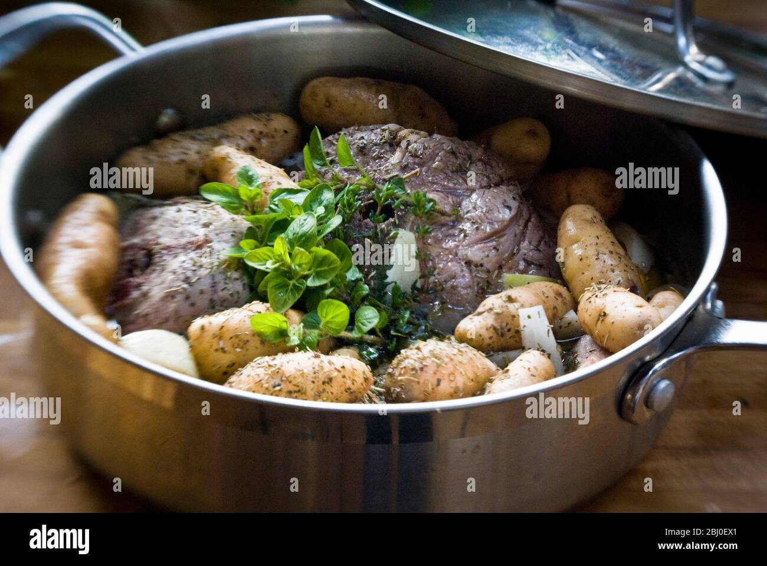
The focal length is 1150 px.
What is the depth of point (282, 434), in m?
0.345
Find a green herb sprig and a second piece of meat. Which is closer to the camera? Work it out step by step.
Green herb sprig: pixel (320, 254), depth ≈ 41.6 cm
Second piece of meat: pixel (460, 219), depth ≈ 46.4 cm
Compare the depths: 41.6 < 46.4
Closer to the camera: green herb sprig
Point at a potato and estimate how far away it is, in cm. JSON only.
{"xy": [199, 142], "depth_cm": 50.2}
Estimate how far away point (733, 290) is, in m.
0.515
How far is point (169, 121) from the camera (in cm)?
51.9
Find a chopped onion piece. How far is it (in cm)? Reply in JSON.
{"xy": [539, 335], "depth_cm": 42.6}
